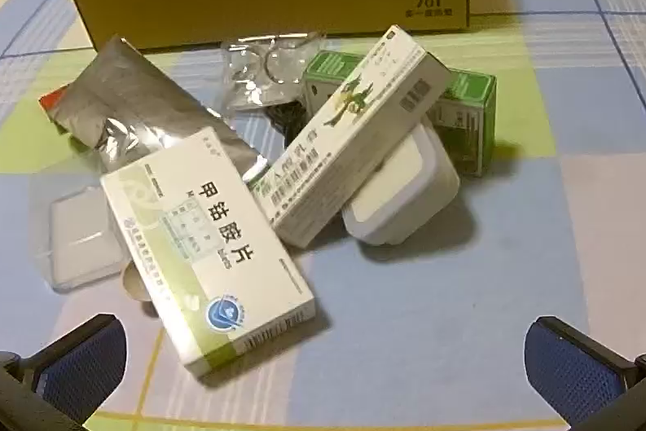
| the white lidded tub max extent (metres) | 0.065 |
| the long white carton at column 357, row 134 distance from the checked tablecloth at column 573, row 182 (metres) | 0.140 |
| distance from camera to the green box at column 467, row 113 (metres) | 0.333 |
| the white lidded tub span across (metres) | 0.038 |
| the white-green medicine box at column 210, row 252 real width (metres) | 0.072 |
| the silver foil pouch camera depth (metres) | 0.387 |
